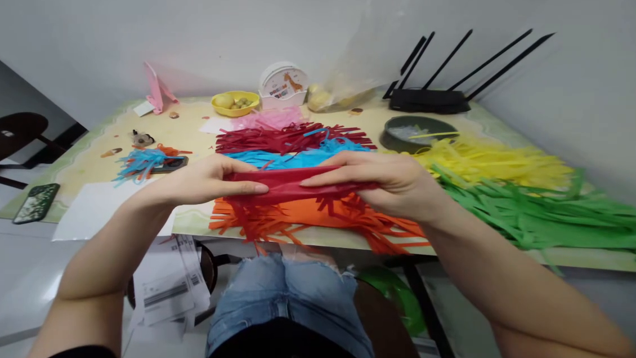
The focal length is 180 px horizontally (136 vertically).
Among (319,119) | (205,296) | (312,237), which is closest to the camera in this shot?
(312,237)

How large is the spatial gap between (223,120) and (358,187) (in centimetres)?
61.6

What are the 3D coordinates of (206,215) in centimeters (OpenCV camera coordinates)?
(-24.4, 11.5, 35.8)

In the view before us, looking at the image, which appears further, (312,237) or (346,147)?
(346,147)

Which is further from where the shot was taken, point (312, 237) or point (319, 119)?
point (319, 119)

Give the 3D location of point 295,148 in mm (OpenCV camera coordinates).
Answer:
(-63, -122, 557)

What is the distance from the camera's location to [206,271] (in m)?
0.50

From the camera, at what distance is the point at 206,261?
525 millimetres

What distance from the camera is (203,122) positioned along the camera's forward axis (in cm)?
58.9

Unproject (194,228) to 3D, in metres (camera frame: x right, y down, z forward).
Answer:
(-0.259, 0.149, 0.328)

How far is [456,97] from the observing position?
0.85m

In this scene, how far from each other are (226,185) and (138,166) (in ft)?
1.48

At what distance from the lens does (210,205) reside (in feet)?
1.25

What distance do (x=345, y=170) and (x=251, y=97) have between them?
0.70m

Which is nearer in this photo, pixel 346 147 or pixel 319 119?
pixel 346 147

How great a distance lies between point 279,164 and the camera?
0.48m

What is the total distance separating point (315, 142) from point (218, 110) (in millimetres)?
402

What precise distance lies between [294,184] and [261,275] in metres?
0.44

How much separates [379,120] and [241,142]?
0.49 metres

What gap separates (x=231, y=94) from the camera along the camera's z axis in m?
0.62

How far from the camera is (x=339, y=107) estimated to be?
735 millimetres

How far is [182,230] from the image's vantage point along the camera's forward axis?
0.32 m

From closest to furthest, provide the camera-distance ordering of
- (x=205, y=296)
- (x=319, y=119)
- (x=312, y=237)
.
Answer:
(x=312, y=237)
(x=205, y=296)
(x=319, y=119)
